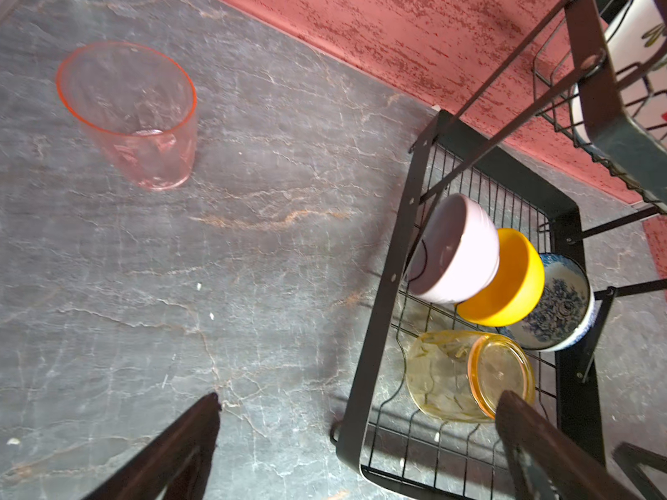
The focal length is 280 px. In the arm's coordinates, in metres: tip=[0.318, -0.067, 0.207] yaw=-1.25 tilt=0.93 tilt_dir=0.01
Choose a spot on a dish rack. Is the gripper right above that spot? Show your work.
Dish rack: at (423, 457)
Where the gripper would land: (273, 391)
Offset right in the image: about 0.160 m
Offset up in the image: about -0.062 m
Image right, in the arm's axes = (cos(yaw), sin(yaw)) = (cos(-1.25), sin(-1.25)) = (0.315, -0.949)
Image up, in the arm's axes = (-sin(yaw), cos(yaw)) = (0.949, 0.315)
Move = offset right * image right + offset up * image up = 0.160 * (0.315, -0.949) + (-0.062) * (0.949, 0.315) = (-0.008, -0.171) m
Target = tip + move = (0.318, -0.067) + (-0.008, -0.171) = (0.310, -0.238) m
Distance to move = sqrt((-0.008)^2 + (-0.171)^2) = 0.171 m
Lined up (within 0.02 m)? 0.171 >= 0.02, so no
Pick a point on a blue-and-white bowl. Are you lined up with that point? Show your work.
Blue-and-white bowl: at (559, 320)
Where the gripper would land: (273, 391)
Offset right in the image: about 0.327 m
Offset up in the image: about 0.071 m
Image right, in the arm's axes = (cos(yaw), sin(yaw)) = (cos(-1.25), sin(-1.25)) = (0.315, -0.949)
Image up, in the arm's axes = (-sin(yaw), cos(yaw)) = (0.949, 0.315)
Move = offset right * image right + offset up * image up = 0.327 * (0.315, -0.949) + 0.071 * (0.949, 0.315) = (0.170, -0.288) m
Target = tip + move = (0.318, -0.067) + (0.170, -0.288) = (0.488, -0.355) m
Distance to move = sqrt(0.170^2 + (-0.288)^2) = 0.334 m
Lined up (within 0.02 m)? 0.334 >= 0.02, so no
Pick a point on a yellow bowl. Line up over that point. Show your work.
Yellow bowl: at (507, 301)
Where the gripper would land: (273, 391)
Offset right in the image: about 0.205 m
Offset up in the image: about 0.076 m
Image right, in the arm's axes = (cos(yaw), sin(yaw)) = (cos(-1.25), sin(-1.25)) = (0.315, -0.949)
Image up, in the arm's axes = (-sin(yaw), cos(yaw)) = (0.949, 0.315)
Move = offset right * image right + offset up * image up = 0.205 * (0.315, -0.949) + 0.076 * (0.949, 0.315) = (0.137, -0.171) m
Target = tip + move = (0.318, -0.067) + (0.137, -0.171) = (0.455, -0.238) m
Distance to move = sqrt(0.137^2 + (-0.171)^2) = 0.219 m
Lined up already (within 0.02 m)? 0.219 >= 0.02, so no
